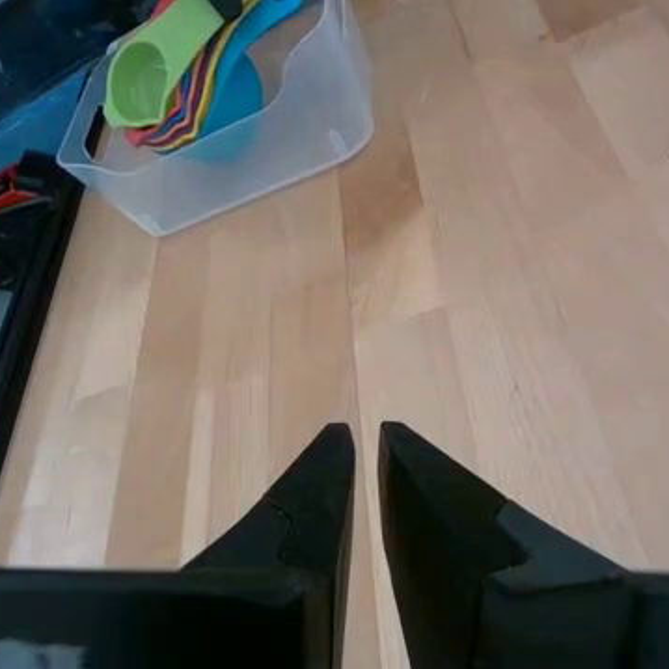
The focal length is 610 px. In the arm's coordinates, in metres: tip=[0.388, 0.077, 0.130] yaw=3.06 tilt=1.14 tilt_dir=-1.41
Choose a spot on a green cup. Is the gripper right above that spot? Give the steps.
Green cup: pixel (155, 71)
Going straight down, the gripper lands at: (526, 638)
Offset right in the image ≈ -0.113 m
Offset up in the image ≈ 0.287 m
Image right, in the arm's axes = (cos(yaw), sin(yaw)) = (cos(3.06), sin(3.06)) = (-0.997, 0.082)
Image up, in the arm's axes = (-sin(yaw), cos(yaw)) = (-0.082, -0.997)
Move = offset right · image right + offset up · image up = -0.113 · (-0.997, 0.082) + 0.287 · (-0.082, -0.997) = (0.089, -0.295) m
Target = tip + move = (0.388, 0.077) + (0.089, -0.295) = (0.477, -0.218) m
Distance to move = √(0.089² + (-0.295)²) = 0.308 m
Lined up (within 0.02 m)? 0.308 ≥ 0.02, so no
